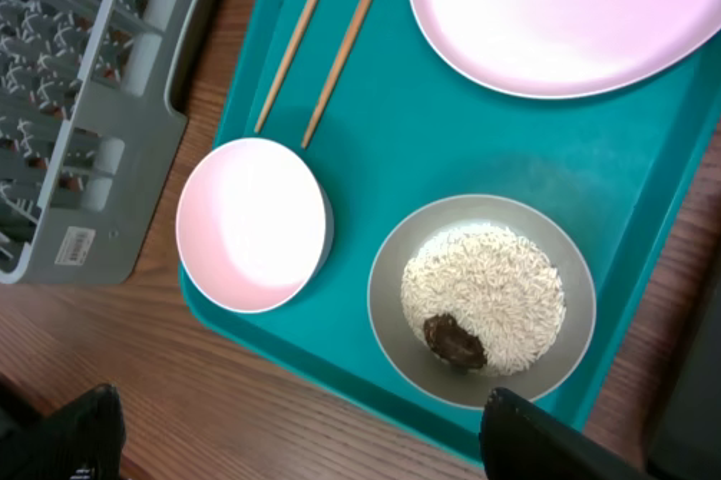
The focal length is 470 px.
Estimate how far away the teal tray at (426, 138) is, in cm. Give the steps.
Physical size: about 26.5 cm
Opposite edges: (288, 74), (660, 249)
Size in pixels = sqrt((660 - 288)^2 + (249 - 74)^2) = 411 px
Distance = focal length * physical size / size in pixels = 470 * 26.5 / 411 = 30.3 cm
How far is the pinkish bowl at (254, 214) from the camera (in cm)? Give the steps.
Physical size: about 11.4 cm
Opposite edges: (195, 170), (307, 281)
Size in pixels = sqrt((307 - 195)^2 + (281 - 170)^2) = 158 px
Distance = focal length * physical size / size in pixels = 470 * 11.4 / 158 = 33.9 cm
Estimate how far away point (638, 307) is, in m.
0.264
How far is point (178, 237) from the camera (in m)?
0.342
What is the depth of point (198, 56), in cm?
39.8
